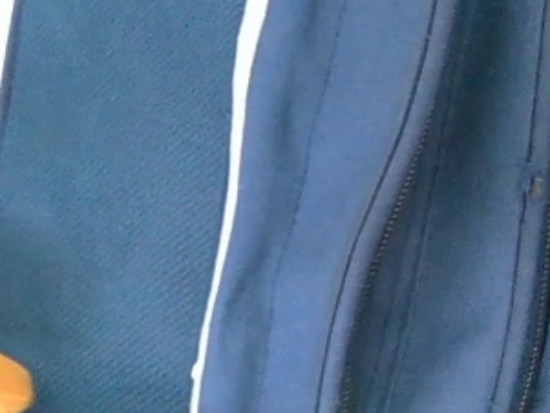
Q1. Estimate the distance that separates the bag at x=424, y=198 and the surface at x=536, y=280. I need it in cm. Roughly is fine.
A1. Around 3 cm

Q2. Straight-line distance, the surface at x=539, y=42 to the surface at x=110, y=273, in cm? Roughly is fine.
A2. Around 14 cm

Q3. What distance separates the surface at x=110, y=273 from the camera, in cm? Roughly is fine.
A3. Around 23 cm

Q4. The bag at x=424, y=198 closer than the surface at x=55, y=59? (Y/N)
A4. Y

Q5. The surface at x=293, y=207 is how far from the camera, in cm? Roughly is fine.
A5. Around 18 cm

